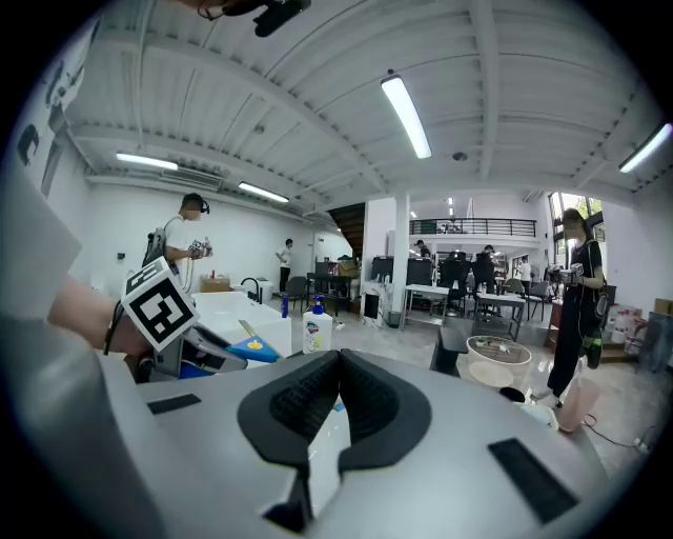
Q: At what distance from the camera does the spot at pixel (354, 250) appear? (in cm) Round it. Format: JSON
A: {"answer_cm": 590}
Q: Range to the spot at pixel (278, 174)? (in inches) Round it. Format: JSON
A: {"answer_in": 124}
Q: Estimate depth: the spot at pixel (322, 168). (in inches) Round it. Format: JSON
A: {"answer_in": 116}
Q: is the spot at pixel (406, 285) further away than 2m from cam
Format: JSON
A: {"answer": true}
